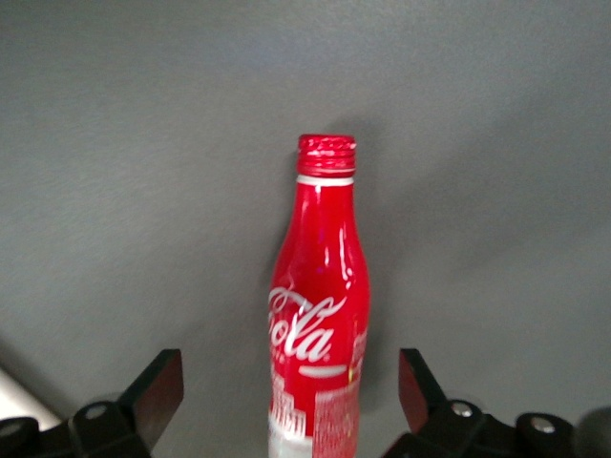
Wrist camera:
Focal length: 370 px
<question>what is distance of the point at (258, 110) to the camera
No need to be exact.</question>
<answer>0.19 m</answer>
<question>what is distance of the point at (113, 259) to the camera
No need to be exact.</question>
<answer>0.21 m</answer>
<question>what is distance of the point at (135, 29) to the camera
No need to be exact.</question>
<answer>0.18 m</answer>
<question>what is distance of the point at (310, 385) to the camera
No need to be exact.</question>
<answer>0.18 m</answer>
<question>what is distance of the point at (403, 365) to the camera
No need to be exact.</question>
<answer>0.13 m</answer>
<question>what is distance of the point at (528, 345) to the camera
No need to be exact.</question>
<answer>0.24 m</answer>
